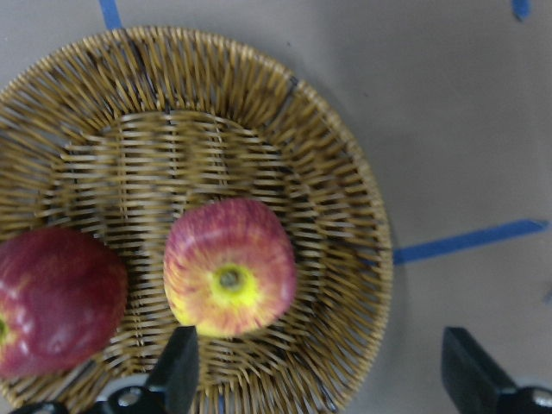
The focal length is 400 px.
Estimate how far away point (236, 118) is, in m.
0.252
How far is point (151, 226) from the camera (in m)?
0.264
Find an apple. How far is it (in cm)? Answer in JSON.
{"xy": [228, 263], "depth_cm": 20.3}
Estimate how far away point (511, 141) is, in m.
0.249
